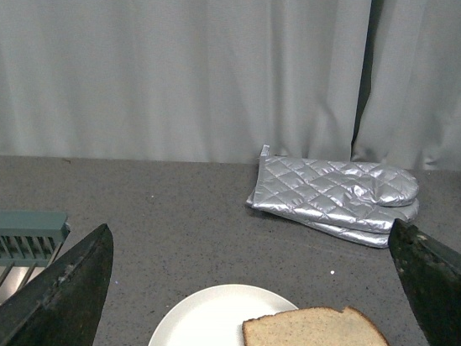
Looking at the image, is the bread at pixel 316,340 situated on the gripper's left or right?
Right, I think.
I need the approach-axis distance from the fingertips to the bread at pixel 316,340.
That'd be 4.7in.
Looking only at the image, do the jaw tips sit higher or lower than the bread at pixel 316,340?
The jaw tips are higher in the image.
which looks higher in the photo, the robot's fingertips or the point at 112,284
In the photo, the robot's fingertips appear higher than the point at 112,284.
